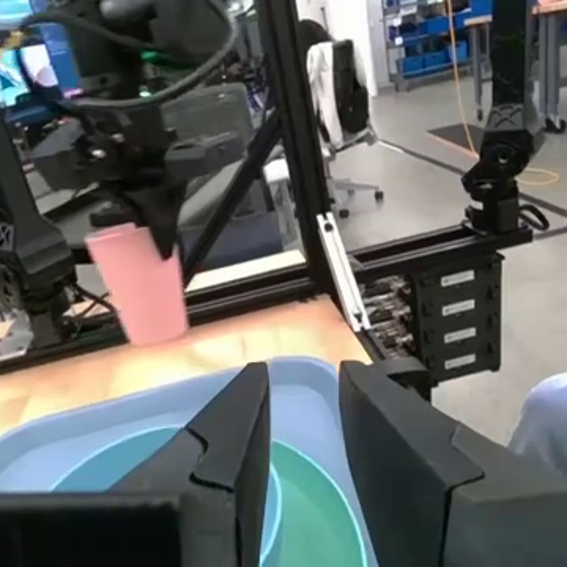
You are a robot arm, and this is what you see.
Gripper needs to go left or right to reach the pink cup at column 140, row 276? left
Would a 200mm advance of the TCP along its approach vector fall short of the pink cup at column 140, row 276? Yes.
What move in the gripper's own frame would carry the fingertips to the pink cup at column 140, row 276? Left 107mm, then down 86mm, then forward 323mm.
